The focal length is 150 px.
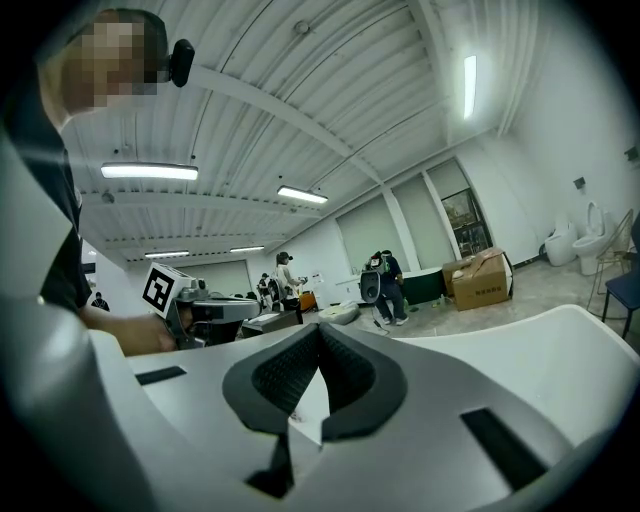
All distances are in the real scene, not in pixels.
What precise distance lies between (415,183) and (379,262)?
2420mm

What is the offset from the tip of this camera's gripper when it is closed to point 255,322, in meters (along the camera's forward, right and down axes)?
(1.530, -0.764, 0.790)

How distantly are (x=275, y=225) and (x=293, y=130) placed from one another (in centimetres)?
314.5

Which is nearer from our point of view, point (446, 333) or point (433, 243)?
point (446, 333)

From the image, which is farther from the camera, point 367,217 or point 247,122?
point 367,217

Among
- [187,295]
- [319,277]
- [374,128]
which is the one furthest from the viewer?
[319,277]

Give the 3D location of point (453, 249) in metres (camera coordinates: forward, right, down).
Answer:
(2.506, 2.756, -0.060)

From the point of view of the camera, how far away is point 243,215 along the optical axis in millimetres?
3299

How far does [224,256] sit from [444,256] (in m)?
6.290

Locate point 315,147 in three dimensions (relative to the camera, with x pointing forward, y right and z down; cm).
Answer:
(200.8, -6.3, -158.6)

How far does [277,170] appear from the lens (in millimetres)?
2266

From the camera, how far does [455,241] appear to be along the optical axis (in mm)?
2450

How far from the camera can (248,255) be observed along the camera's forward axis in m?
4.979

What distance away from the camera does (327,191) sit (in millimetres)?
3397

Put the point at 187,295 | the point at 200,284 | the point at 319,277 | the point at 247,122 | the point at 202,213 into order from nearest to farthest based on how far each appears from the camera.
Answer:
1. the point at 187,295
2. the point at 200,284
3. the point at 247,122
4. the point at 202,213
5. the point at 319,277

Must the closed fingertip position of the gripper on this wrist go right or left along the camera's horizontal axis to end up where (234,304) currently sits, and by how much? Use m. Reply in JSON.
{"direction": "left", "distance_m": 0.109}

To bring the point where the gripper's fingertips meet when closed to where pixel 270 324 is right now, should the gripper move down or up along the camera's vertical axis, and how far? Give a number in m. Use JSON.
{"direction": "down", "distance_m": 0.733}

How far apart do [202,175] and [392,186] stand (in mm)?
3778

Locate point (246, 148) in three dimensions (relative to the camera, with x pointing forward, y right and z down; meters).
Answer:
(1.638, -0.962, -1.368)

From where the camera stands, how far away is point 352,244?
13.617ft

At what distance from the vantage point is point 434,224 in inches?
110.41

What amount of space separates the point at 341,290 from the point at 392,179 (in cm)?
307.1

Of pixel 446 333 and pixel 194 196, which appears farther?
pixel 194 196

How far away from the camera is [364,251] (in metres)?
3.926

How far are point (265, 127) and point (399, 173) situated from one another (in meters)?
3.010

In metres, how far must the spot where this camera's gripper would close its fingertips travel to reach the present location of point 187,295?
0.187

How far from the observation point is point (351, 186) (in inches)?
135.54
